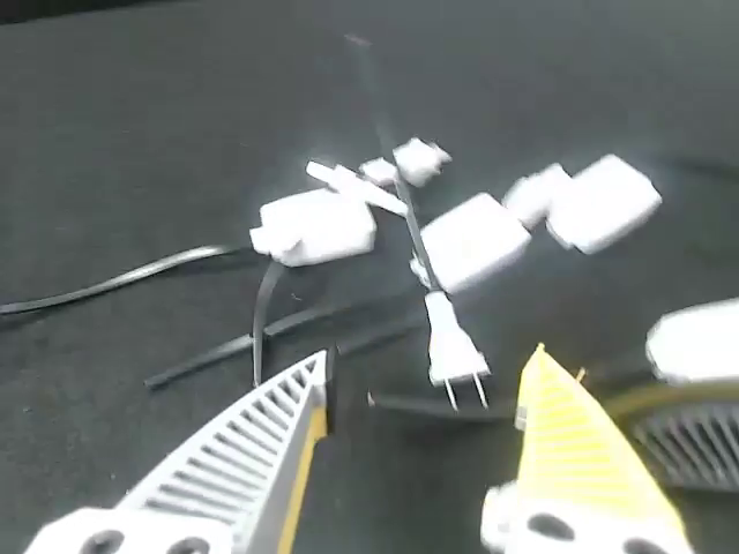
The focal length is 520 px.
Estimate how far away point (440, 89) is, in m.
0.342
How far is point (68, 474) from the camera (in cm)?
21.4
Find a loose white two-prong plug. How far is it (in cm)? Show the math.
Pixel: (454, 353)
Edge pixels: (428, 352), (475, 349)
Size in the image = √((475 - 428)² + (352 - 349)²) = 47 px
Actual size ≈ 2.2 cm
Depth = focal length × actual size / size in the image = 520 × 2.2 / 47 = 24.3 cm
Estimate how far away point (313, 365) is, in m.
0.116
